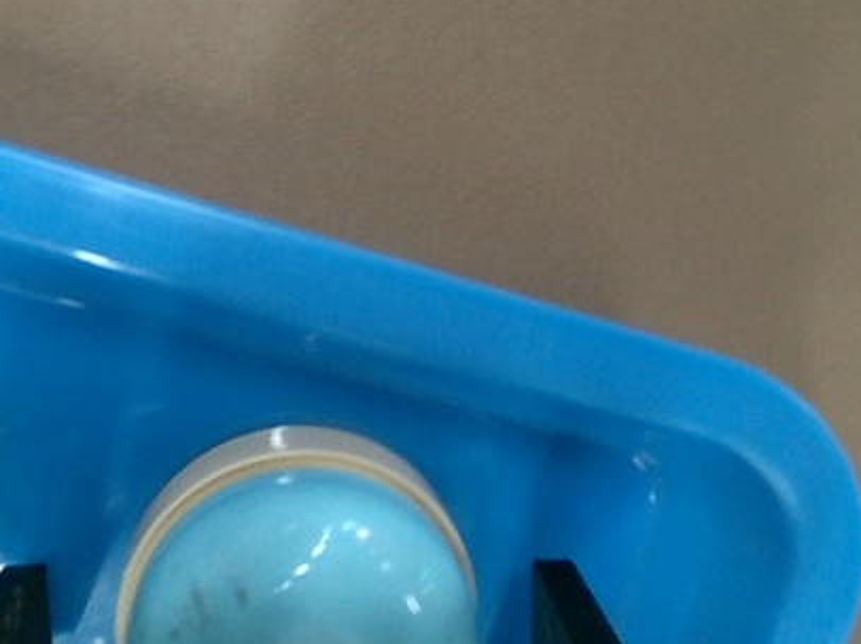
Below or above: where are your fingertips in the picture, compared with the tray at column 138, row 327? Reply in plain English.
In the picture, the fingertips are below the tray at column 138, row 327.
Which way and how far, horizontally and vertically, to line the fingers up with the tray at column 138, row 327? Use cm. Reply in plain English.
The in-plane displacement between the gripper axis and the tray amounts to 2.7 centimeters to the left and 5.2 centimeters up.
